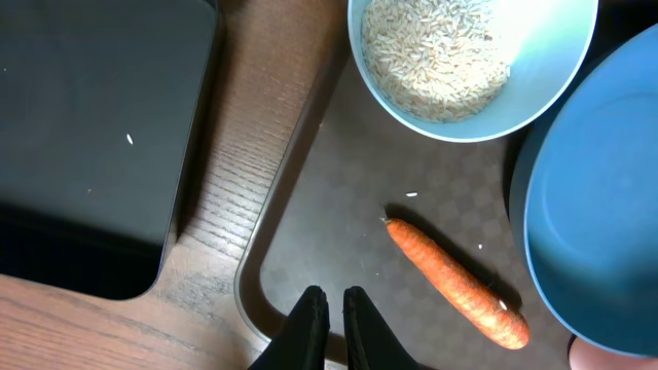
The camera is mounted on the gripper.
### If you push the carrot sideways from its left side, as seen from the camera, does it move away from the gripper or toward the gripper?
A. away from the gripper
B. toward the gripper
A.

### In a list sorted by decreasing x-coordinate, would an object exactly at the image centre come after or before the carrot?
A. before
B. after
B.

